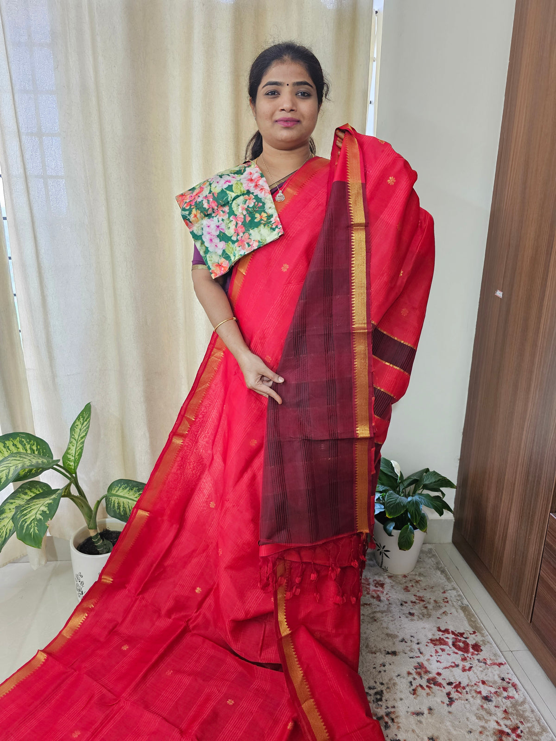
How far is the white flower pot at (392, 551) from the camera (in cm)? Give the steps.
Edge pixels: (375, 520), (407, 573)
True size ≈ 20.5 cm
Apparent size = √((407 - 375)² + (573 - 520)²) = 62 px
Focal length ≈ 520 px
Distance = focal length · true size / apparent size = 520 · 20.5 / 62 = 171.9 cm
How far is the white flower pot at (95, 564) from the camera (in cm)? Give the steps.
Edge pixels: (120, 520), (78, 601)
True size ≈ 26.4 cm
Apparent size = √((120 - 78)² + (601 - 520)²) = 91 px
Distance = focal length · true size / apparent size = 520 · 26.4 / 91 = 150.9 cm
